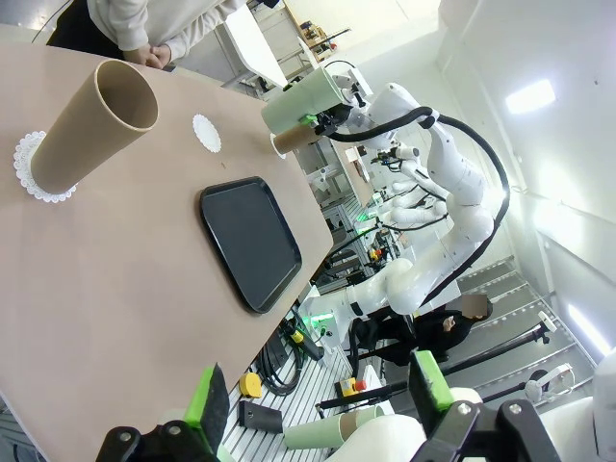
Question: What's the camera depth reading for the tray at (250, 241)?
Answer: 0.73 m

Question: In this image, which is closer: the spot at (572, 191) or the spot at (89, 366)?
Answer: the spot at (89, 366)

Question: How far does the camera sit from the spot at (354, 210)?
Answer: 2.96 m

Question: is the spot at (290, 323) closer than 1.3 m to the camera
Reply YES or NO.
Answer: YES

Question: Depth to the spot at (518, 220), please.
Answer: 4.28 m

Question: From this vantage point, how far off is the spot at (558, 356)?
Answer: 2.90 m

